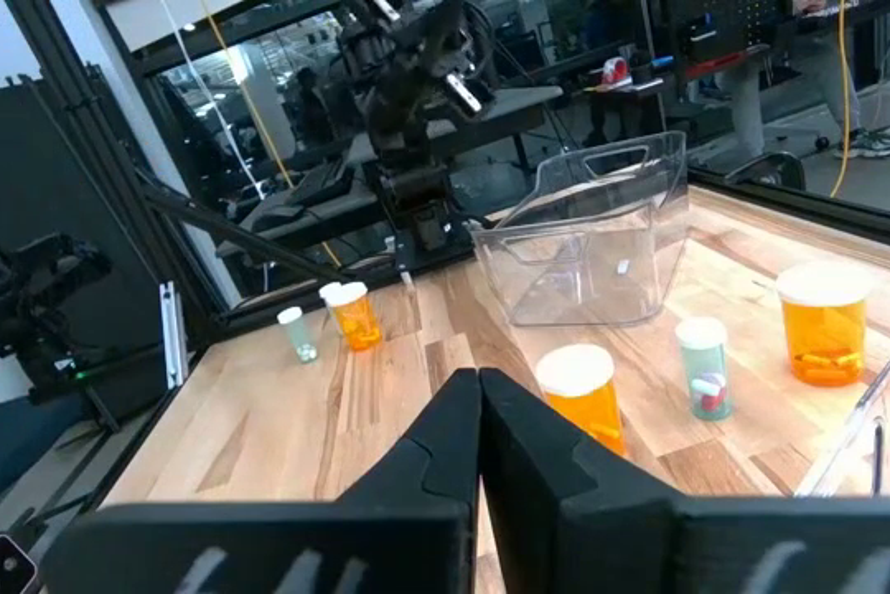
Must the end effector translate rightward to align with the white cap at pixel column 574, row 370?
Yep.
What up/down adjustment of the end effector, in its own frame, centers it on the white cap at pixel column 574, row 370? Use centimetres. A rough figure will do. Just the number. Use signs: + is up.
-10
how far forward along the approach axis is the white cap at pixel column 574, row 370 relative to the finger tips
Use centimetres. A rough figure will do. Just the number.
19
